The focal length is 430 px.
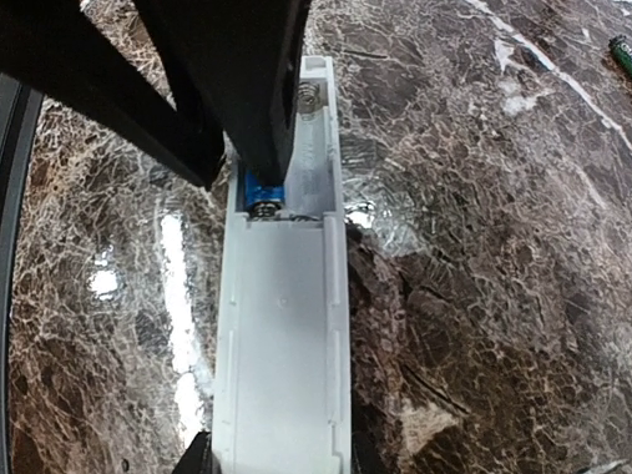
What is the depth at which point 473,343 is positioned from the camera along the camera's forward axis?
0.11 meters

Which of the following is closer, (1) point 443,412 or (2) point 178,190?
(1) point 443,412

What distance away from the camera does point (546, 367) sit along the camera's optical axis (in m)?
0.10

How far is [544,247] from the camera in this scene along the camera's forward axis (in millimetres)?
119

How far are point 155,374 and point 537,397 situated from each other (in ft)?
0.35

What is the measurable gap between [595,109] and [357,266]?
4.65 inches

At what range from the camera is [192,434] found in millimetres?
102

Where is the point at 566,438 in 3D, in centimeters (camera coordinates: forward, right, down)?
(9.5, 7.0, 5.4)

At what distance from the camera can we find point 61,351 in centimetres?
11.4

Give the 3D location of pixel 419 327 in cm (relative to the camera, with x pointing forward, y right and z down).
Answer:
(11.2, 2.8, 2.4)

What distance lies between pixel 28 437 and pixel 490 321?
0.14m

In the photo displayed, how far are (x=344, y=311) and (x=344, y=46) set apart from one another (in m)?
0.11

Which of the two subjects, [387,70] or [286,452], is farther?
[387,70]

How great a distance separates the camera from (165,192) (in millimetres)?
136

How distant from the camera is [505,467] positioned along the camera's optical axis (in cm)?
9.4

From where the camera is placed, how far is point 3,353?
0.372ft

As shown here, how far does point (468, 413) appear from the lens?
10.1 centimetres

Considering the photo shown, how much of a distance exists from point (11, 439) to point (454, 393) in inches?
5.29

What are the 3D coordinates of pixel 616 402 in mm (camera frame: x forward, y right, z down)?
(97, 88, 47)

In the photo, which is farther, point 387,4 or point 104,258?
point 387,4

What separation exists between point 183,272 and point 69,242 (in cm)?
4.7

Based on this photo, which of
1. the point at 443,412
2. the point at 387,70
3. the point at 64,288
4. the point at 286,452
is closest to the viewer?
the point at 286,452

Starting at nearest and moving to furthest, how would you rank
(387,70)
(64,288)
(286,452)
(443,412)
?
(286,452)
(443,412)
(64,288)
(387,70)
